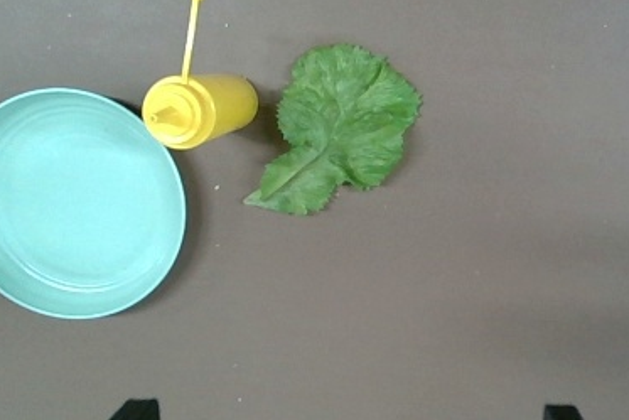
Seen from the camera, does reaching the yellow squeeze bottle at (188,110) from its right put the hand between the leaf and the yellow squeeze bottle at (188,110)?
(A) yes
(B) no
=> A
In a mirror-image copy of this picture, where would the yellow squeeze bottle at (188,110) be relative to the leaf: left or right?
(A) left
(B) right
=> B
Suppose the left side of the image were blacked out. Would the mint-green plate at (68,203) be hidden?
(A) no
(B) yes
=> B
